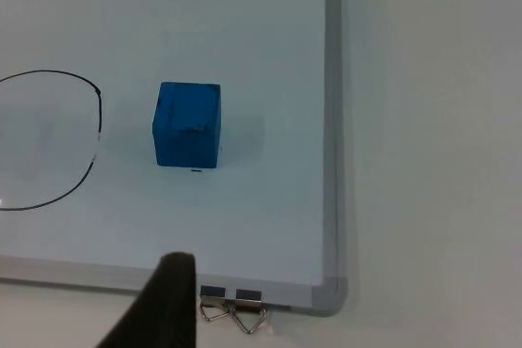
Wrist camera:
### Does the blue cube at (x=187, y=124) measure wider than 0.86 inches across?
yes

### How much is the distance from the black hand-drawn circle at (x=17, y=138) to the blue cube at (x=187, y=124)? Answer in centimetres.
16.6

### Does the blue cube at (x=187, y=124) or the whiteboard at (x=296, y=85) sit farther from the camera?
whiteboard

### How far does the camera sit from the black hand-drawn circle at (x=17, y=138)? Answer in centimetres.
50.6

